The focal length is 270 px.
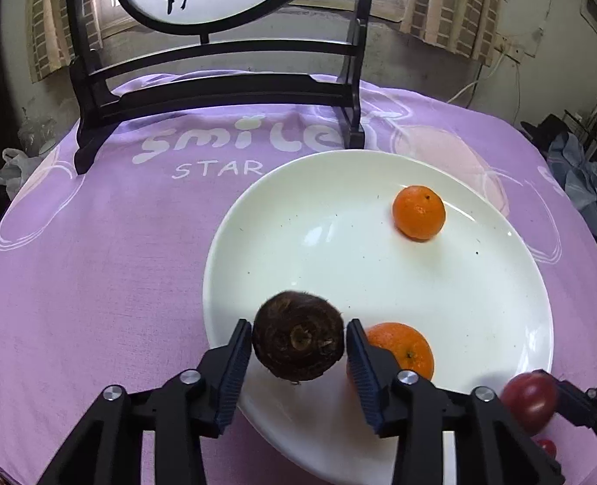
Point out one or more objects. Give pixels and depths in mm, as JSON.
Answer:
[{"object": "white plate", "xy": [498, 357], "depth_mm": 142}, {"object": "dark brown wrinkled fruit", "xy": [298, 342], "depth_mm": 102}]

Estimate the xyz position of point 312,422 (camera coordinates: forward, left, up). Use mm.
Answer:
(115, -7, -92)

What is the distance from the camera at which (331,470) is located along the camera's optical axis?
0.084 m

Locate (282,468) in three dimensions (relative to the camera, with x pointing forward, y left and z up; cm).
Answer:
(10.6, 0.9, -12.2)

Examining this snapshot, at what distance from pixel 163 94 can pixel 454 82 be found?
1019mm

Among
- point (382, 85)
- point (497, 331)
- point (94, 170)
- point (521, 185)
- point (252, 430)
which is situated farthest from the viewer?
point (382, 85)

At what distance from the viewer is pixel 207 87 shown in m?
0.275

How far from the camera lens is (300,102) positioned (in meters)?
0.295

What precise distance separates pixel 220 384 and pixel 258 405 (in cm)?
4.3

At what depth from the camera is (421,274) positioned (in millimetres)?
185

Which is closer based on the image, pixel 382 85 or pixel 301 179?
pixel 301 179

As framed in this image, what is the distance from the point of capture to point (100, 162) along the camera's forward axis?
25.9 centimetres

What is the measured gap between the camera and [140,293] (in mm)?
162

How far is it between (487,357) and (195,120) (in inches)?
15.32

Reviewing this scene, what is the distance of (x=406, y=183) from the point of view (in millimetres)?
229

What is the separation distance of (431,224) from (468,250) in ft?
0.183

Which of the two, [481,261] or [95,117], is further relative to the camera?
[95,117]

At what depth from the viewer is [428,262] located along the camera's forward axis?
19.2cm
